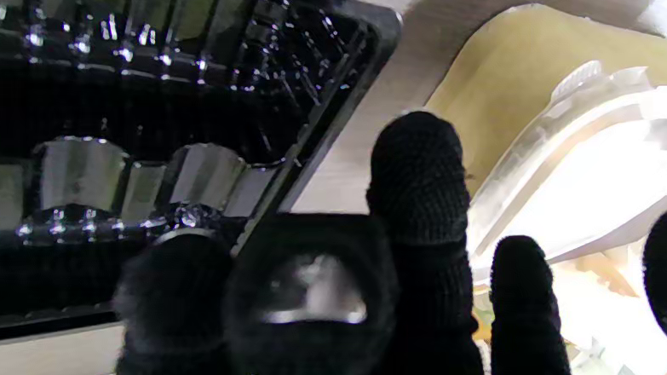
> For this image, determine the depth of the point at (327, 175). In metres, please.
0.225 metres
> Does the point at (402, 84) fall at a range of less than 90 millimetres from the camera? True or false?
false
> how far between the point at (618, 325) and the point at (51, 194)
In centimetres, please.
57.3 centimetres
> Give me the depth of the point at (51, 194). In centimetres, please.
12.8 centimetres
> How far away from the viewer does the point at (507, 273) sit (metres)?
0.119 metres
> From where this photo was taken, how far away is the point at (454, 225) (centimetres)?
7.7 centimetres
